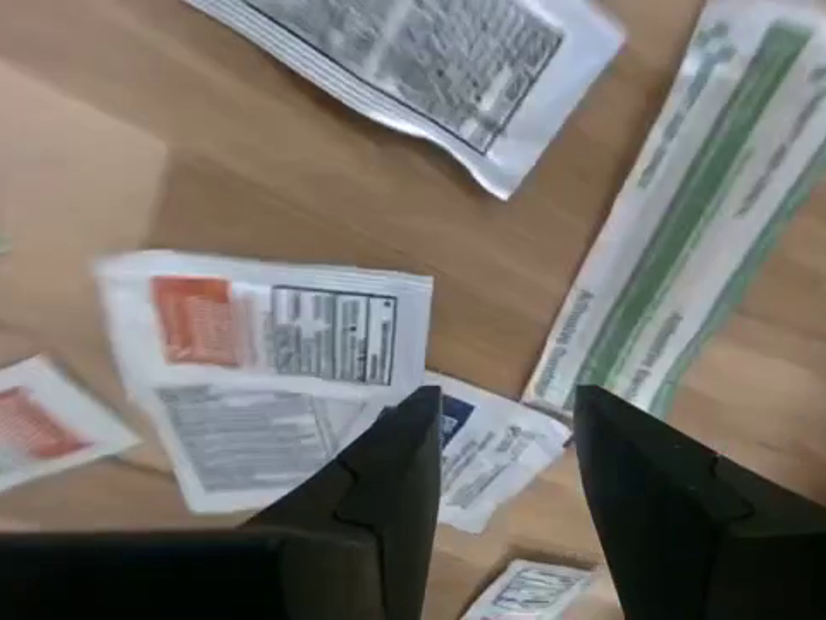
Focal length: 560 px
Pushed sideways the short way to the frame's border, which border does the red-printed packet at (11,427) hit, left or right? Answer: left
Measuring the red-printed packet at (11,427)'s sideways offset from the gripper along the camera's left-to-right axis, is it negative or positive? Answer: negative
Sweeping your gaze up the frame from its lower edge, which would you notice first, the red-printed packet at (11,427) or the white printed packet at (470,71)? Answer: the red-printed packet
